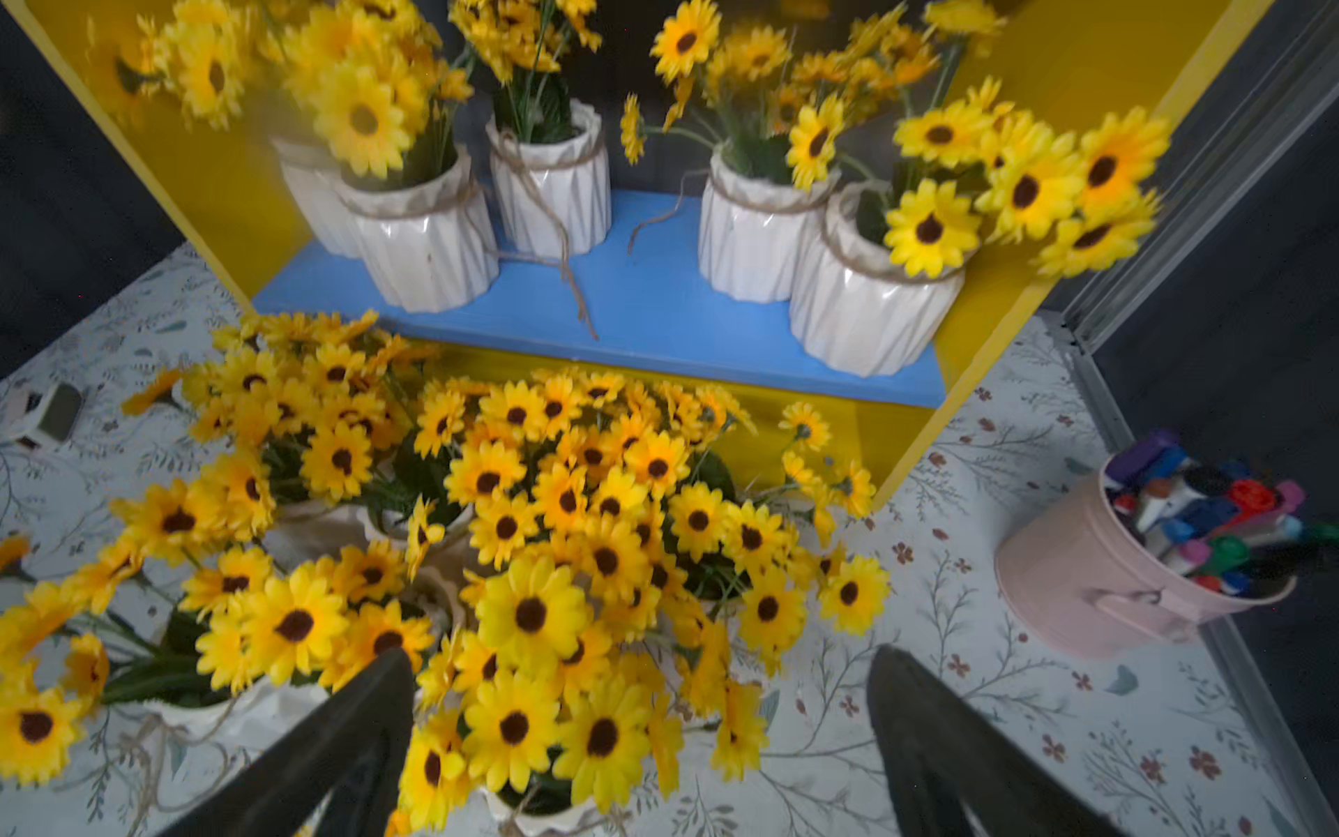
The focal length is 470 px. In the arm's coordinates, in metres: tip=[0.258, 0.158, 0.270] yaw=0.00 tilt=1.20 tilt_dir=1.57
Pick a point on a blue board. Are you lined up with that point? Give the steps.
Blue board: at (671, 326)
Spot straight below the gripper: (650, 759)
Error right in the image ≈ 0.013 m
Error up in the image ≈ 0.242 m
Image right, in the arm's axes = (cos(yaw), sin(yaw)) = (cos(0.00), sin(0.00)) = (1.000, 0.000)
Image up, in the arm's axes = (-sin(yaw), cos(yaw)) = (0.000, 1.000)
Move = error right * image right + error up * image up = 0.013 * (1.000, 0.000) + 0.242 * (0.000, 1.000) = (0.013, 0.242) m
New position = tip + move = (0.258, 0.158) + (0.013, 0.242) = (0.271, 0.400) m
Distance to move = sqrt(0.013^2 + 0.242^2) = 0.242 m
Lined up (within 0.02 m)? 0.242 >= 0.02, so no
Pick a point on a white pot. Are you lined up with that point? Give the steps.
White pot: at (574, 187)
Spot straight below the gripper: (650, 759)
Error right in the image ≈ -0.059 m
Error up in the image ≈ 0.315 m
Image right, in the arm's axes = (cos(yaw), sin(yaw)) = (cos(0.00), sin(0.00)) = (1.000, 0.000)
Image up, in the arm's axes = (-sin(yaw), cos(yaw)) = (0.000, 1.000)
Move = error right * image right + error up * image up = -0.059 * (1.000, 0.000) + 0.315 * (0.000, 1.000) = (-0.059, 0.315) m
New position = tip + move = (0.258, 0.158) + (-0.059, 0.315) = (0.199, 0.473) m
Distance to move = sqrt((-0.059)^2 + 0.315^2) = 0.320 m
Lined up (within 0.02 m)? 0.320 >= 0.02, so no
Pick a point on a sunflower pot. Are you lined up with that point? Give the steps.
Sunflower pot: at (425, 231)
Spot straight below the gripper: (650, 759)
Error right in the image ≈ -0.146 m
Error up in the image ≈ 0.253 m
Image right, in the arm's axes = (cos(yaw), sin(yaw)) = (cos(0.00), sin(0.00)) = (1.000, 0.000)
Image up, in the arm's axes = (-sin(yaw), cos(yaw)) = (0.000, 1.000)
Move = error right * image right + error up * image up = -0.146 * (1.000, 0.000) + 0.253 * (0.000, 1.000) = (-0.146, 0.253) m
New position = tip + move = (0.258, 0.158) + (-0.146, 0.253) = (0.112, 0.411) m
Distance to move = sqrt((-0.146)^2 + 0.253^2) = 0.292 m
Lined up (within 0.02 m)? 0.292 >= 0.02, so no
